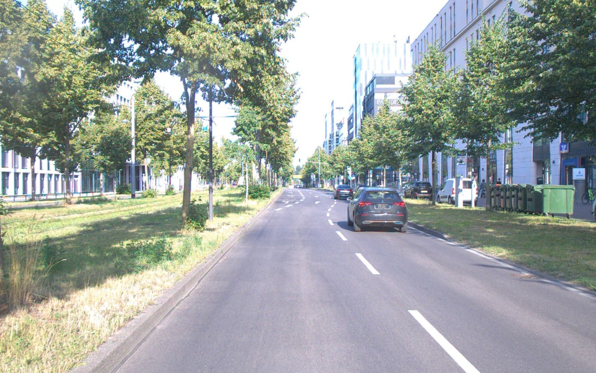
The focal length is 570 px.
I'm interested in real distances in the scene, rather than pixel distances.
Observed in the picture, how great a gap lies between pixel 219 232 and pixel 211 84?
3672mm

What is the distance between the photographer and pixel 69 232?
1651 cm

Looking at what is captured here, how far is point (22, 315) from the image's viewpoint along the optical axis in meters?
5.47

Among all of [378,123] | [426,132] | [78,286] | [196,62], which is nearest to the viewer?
[78,286]

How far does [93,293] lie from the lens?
6.87 metres

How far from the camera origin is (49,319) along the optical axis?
549 centimetres

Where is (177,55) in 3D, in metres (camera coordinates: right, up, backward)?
(-3.22, 3.34, -15.17)

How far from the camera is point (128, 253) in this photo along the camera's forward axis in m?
10.7

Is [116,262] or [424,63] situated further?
[424,63]

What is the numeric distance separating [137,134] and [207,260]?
45.1 m

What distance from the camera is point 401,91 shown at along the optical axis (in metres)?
36.2

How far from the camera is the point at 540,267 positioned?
10.7 m

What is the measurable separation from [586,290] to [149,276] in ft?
21.8

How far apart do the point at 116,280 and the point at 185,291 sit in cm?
96

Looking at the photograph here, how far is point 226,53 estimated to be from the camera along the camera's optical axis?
46.8 feet

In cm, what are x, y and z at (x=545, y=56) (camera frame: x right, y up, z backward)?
(709, 354, -1617)

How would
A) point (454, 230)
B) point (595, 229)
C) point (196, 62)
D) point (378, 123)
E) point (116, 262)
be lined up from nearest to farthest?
1. point (116, 262)
2. point (196, 62)
3. point (595, 229)
4. point (454, 230)
5. point (378, 123)

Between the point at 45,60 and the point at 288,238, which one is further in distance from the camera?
the point at 45,60

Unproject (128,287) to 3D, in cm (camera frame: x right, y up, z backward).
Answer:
(-214, -122, -714)

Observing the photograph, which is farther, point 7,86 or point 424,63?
point 424,63

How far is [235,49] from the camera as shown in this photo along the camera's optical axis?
46.0ft

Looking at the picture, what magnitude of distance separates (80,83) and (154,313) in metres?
30.3

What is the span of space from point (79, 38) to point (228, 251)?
22.0 ft
